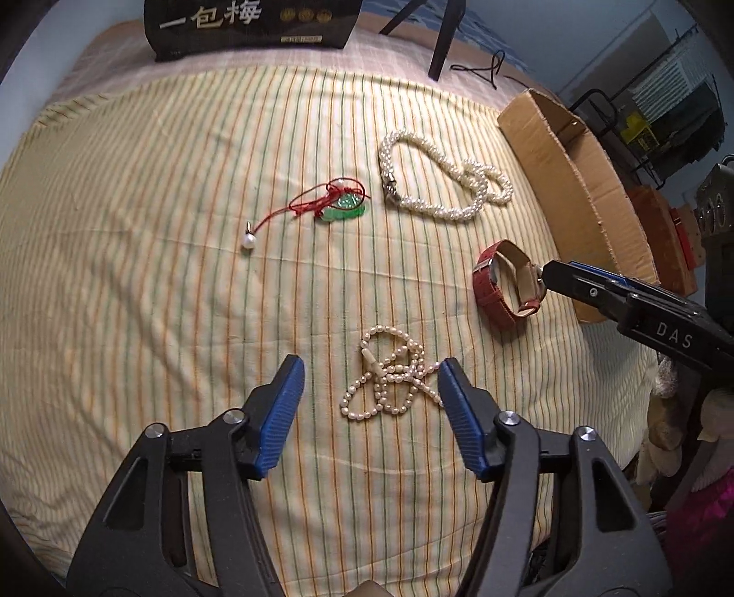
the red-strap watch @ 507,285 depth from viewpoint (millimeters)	201
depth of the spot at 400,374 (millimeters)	156
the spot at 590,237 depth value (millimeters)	191
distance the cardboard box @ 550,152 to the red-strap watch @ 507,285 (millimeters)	147
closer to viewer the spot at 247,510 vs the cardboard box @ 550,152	spot at 247,510
